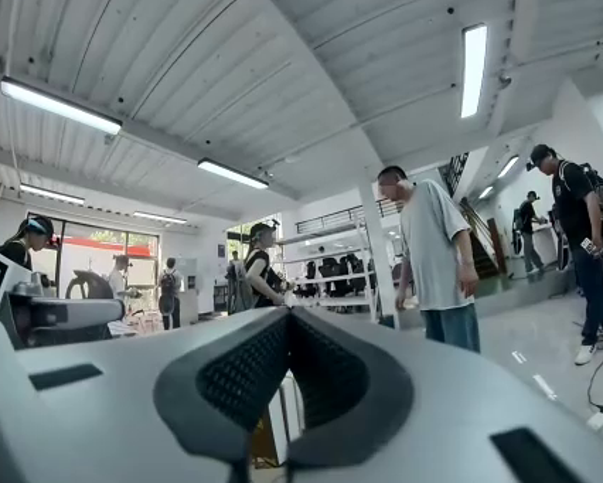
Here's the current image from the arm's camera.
pixel [299, 149] distance to camera = 9 feet
pixel [387, 105] distance to camera = 7 feet
pixel [290, 160] distance to camera = 9 feet
